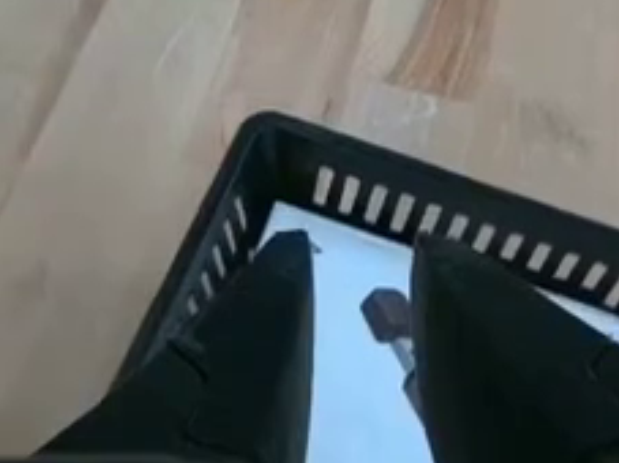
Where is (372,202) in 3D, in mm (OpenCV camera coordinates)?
(15, -8, 222)

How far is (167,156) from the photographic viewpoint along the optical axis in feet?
0.879

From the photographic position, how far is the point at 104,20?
0.290 metres

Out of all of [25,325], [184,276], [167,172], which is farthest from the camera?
[167,172]

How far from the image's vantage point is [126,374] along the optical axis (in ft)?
0.602

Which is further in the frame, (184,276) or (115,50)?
(115,50)

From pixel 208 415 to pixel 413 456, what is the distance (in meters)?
0.140

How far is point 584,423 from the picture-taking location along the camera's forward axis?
0.066 meters

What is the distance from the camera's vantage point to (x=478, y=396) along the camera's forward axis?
0.085m

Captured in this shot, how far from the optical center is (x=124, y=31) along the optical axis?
0.949ft

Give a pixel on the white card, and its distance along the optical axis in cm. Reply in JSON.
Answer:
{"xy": [353, 458], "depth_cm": 19.6}

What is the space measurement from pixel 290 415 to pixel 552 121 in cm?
23.5

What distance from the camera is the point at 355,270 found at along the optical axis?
0.216 m

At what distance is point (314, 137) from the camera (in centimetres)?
21.3

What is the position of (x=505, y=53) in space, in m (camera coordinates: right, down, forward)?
(0.067, -0.062, 0.301)

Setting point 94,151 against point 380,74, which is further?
point 380,74

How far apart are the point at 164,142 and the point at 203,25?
49 millimetres

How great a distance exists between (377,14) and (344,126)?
50mm
